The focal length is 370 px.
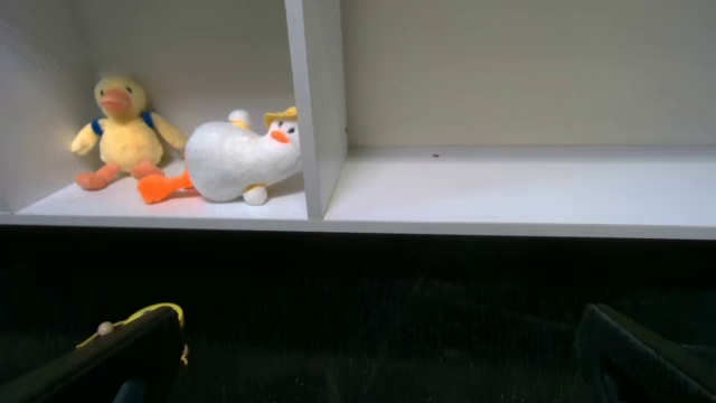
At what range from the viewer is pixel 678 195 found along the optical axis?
34.0 cm

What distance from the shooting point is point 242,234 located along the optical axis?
474 mm

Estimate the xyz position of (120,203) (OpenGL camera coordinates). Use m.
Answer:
(-0.239, 0.002, -0.369)

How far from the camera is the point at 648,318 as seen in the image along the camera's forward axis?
0.32 metres

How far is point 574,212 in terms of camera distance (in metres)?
0.32

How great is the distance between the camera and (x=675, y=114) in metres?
0.45

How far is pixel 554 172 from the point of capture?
396mm

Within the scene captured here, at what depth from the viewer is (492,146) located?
0.48 metres

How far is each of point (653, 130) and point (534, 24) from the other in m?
0.21

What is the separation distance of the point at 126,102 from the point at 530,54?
0.47 m

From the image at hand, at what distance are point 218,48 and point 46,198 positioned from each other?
248mm

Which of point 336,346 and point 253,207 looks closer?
point 336,346

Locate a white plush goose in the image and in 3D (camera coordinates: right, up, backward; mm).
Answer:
[236,159], at (-108, 41, -331)

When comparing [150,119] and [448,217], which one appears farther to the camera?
[150,119]

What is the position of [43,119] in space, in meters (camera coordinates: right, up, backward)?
(-0.334, 0.091, -0.387)

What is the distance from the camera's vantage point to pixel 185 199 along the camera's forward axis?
366mm

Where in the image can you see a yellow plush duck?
[115, 133]

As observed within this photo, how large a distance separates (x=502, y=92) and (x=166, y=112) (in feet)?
1.39

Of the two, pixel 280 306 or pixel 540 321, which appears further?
pixel 280 306
